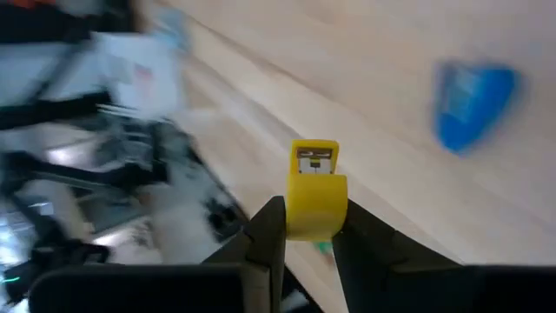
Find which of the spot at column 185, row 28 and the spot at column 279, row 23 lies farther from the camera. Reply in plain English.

The more distant is the spot at column 185, row 28.

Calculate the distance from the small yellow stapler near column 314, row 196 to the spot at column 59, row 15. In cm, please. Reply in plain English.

Close to 67.8 centimeters.

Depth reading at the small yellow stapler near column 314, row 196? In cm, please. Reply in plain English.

Around 8.0 centimeters.

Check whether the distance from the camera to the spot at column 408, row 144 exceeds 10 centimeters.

yes

